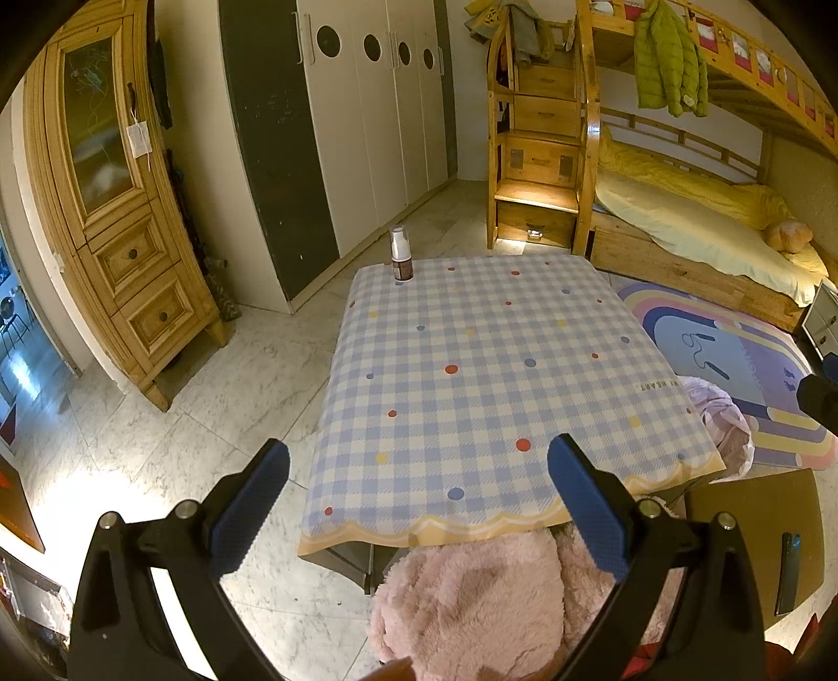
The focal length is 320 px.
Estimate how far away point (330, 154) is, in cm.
115.4
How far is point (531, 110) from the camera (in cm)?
148.0
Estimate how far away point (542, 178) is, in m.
1.47
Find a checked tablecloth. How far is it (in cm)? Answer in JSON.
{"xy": [487, 377], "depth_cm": 37.1}
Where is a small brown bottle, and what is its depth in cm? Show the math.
Pixel: (402, 258)
Opposite edges: (397, 224), (404, 281)
Span in the image = sqrt((404 - 397)^2 + (281 - 224)^2) = 57 px
True span ≈ 9.7 cm
Distance = focal length * true span / span in the image = 320 * 9.7 / 57 = 54.5 cm
